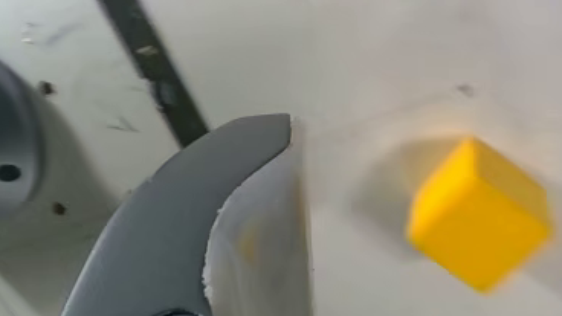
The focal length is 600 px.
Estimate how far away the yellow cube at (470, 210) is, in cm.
25.2
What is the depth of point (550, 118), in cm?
24.5
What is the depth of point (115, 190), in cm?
31.7
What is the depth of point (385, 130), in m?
0.265
